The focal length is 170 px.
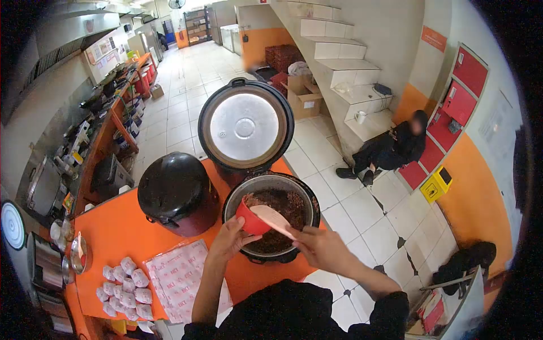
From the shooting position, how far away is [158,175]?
50.6 centimetres

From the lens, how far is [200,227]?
549mm

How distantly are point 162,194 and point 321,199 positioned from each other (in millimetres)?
1392

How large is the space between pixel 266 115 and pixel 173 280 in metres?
0.67

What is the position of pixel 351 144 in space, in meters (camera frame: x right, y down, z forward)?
(0.940, -0.255, 1.636)

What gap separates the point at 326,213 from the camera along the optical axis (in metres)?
1.48

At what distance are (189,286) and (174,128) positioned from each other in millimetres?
2407

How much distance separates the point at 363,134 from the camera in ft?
5.14

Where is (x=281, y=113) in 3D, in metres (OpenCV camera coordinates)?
(0.054, -0.154, 0.467)

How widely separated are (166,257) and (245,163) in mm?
489

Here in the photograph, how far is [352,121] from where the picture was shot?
158.6 cm

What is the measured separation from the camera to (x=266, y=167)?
1.742ft

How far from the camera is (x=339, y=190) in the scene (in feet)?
5.17

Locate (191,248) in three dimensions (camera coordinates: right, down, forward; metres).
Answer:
(-0.270, 0.305, 0.582)

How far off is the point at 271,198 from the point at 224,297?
0.39m

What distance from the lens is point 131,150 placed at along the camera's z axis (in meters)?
1.88

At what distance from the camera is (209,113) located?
0.43 meters
